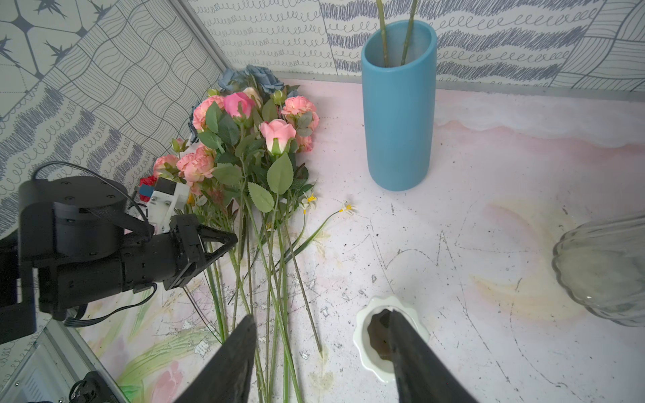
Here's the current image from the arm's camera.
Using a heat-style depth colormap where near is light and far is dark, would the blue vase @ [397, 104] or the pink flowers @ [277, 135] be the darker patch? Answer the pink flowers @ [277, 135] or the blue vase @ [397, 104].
the pink flowers
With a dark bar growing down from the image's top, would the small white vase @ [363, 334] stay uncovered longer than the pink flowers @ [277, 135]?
yes
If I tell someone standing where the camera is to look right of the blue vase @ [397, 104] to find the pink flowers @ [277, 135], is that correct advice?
no
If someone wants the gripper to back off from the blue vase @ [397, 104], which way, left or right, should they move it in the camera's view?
left
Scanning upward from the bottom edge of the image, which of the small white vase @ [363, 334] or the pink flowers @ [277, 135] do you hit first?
the small white vase
